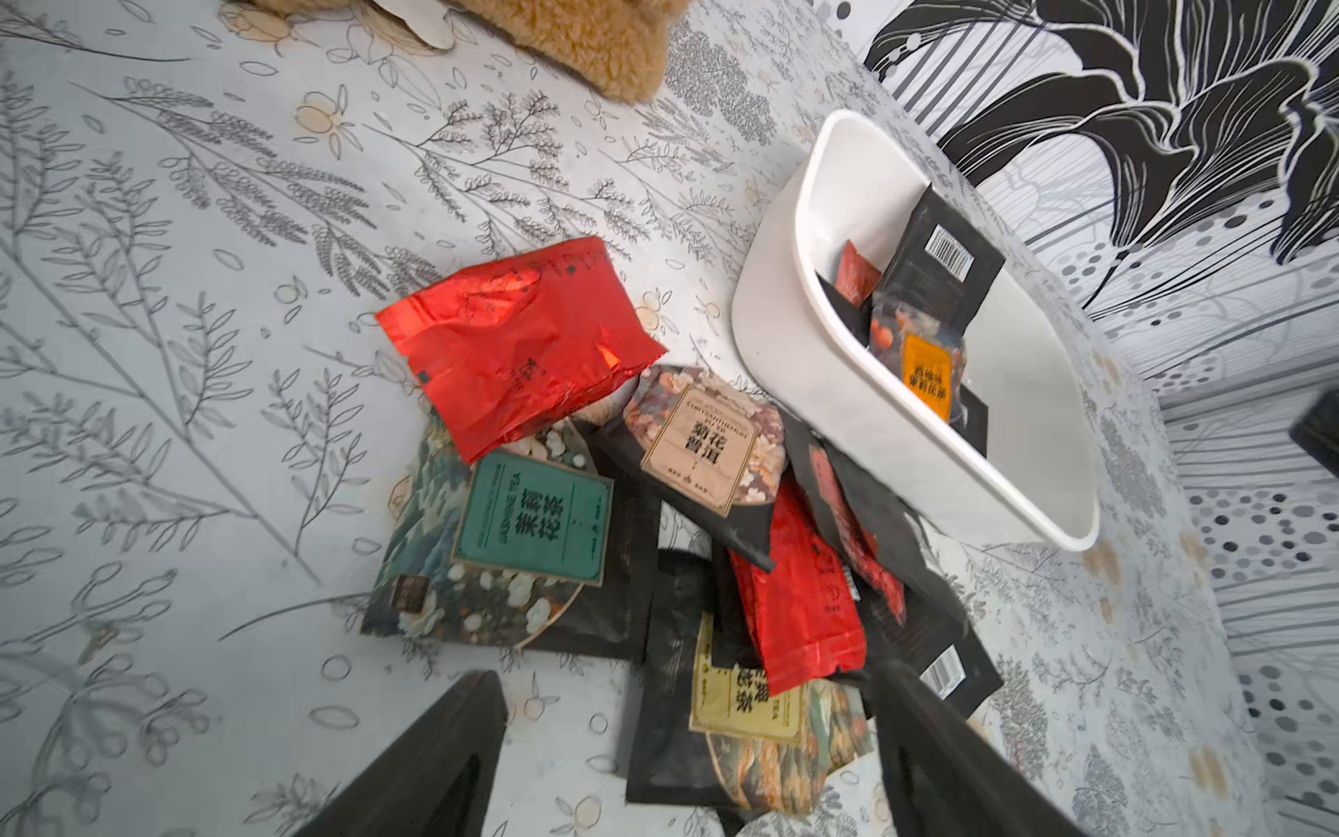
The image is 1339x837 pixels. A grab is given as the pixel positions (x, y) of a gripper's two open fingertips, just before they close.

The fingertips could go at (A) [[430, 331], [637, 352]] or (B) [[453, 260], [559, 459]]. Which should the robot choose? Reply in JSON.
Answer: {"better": "B", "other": "too_narrow"}

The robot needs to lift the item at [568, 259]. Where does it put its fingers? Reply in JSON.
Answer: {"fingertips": [[489, 252], [602, 433]]}

